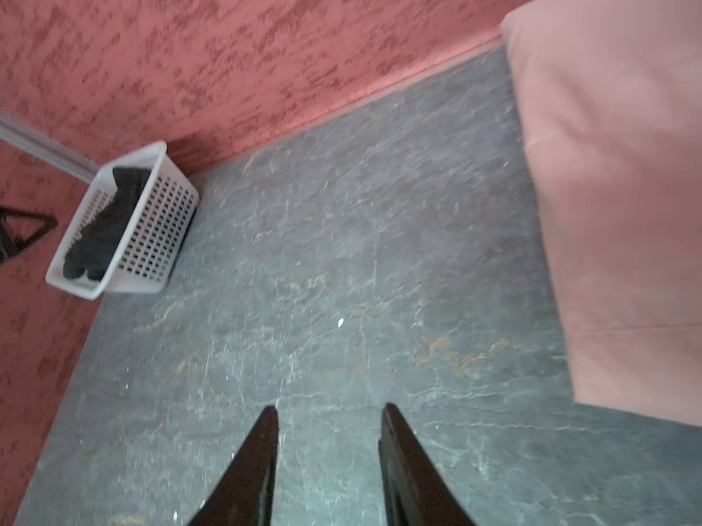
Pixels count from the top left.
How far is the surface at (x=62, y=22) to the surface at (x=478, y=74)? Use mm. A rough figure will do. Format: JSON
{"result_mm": 534}
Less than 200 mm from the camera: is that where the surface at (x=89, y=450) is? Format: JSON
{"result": false}
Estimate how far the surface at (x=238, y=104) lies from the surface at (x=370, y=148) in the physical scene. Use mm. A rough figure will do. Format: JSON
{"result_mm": 255}
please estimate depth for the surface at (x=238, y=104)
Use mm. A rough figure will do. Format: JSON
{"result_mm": 464}
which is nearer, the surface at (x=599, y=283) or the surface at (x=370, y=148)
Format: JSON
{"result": "surface at (x=599, y=283)"}
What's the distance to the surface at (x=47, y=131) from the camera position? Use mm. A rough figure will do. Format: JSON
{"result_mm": 567}
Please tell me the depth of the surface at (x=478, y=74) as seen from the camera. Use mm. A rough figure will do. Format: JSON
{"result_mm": 328}
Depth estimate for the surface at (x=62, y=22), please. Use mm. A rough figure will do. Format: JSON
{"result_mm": 354}
